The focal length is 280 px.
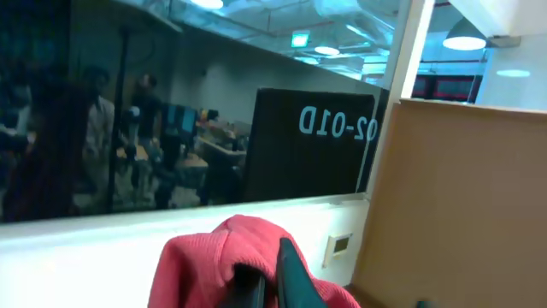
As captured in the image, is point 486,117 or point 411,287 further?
point 411,287

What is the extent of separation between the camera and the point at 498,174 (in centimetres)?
78.0

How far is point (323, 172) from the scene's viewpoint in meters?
0.949

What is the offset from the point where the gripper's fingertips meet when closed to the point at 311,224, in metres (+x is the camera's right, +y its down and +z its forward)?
(0.126, 0.200, 0.835)

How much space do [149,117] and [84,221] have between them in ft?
0.802

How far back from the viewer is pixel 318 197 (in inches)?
38.18

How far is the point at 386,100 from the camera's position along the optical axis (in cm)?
105.8

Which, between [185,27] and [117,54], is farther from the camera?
[185,27]

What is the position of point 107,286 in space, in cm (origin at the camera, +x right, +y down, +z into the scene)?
(-35.2, 27.7, 58.0)

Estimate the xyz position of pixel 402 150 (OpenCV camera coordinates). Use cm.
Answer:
(46.4, -1.3, 100.3)

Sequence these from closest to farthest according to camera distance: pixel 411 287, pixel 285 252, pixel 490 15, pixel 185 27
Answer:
pixel 285 252 → pixel 185 27 → pixel 411 287 → pixel 490 15

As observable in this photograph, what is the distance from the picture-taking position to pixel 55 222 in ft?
1.725

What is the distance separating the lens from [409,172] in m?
0.984

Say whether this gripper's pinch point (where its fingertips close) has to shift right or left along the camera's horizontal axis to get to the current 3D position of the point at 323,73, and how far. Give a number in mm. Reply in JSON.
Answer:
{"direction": "right", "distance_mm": 150}

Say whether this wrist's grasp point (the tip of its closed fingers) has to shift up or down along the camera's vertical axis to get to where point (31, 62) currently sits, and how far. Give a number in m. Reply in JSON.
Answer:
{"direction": "up", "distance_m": 0.186}

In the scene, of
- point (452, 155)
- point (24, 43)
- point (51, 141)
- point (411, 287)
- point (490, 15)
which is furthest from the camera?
point (490, 15)

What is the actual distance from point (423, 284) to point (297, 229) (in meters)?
0.506

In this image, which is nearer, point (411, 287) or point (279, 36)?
point (279, 36)

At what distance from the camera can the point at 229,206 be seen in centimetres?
75.5

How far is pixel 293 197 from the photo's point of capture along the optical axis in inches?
35.10

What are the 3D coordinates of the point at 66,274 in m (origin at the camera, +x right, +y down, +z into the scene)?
(-0.400, 0.230, 0.528)

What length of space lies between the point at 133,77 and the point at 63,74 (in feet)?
0.371

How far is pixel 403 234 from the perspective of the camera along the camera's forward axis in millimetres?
1023

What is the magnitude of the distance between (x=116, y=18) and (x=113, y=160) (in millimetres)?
272

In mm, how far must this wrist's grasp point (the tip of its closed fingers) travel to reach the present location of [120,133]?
563

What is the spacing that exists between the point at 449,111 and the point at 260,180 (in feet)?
2.087

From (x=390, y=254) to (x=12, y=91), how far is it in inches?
46.42
